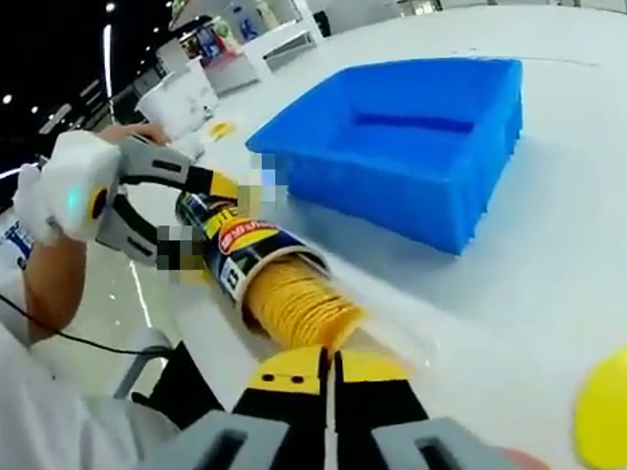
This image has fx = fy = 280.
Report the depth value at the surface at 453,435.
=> 4.9 cm.
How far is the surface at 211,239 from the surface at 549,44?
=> 59.3 cm.
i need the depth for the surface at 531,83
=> 23.9 cm.
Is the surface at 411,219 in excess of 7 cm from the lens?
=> Yes.
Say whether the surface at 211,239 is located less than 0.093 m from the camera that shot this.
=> No.
